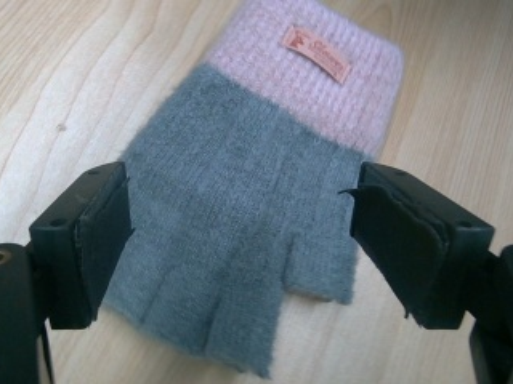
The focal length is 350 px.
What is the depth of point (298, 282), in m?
0.14
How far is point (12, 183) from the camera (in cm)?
15.0
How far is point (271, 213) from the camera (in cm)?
14.3
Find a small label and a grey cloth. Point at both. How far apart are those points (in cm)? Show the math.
Small label: at (302, 40), depth ≈ 14.2 cm
Grey cloth: at (236, 186), depth ≈ 14.3 cm
Offset in the image plane ≈ 6.6 cm
Depth offset = 14.3 − 14.2 = 0.1 cm
Straight-line distance = √(offset in the image plane² + depth offset²) = √(6.6² + 0.1²) = 6.6 cm
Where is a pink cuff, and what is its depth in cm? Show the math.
Pixel: (343, 109)
Edge pixels: (232, 20), (392, 109)
Apparent size = √((392 − 232)² + (109 − 20)²) = 183 px
Physical size ≈ 7.8 cm
Distance = focal length × physical size ÷ apparent size = 350 × 7.8 ÷ 183 = 14.9 cm
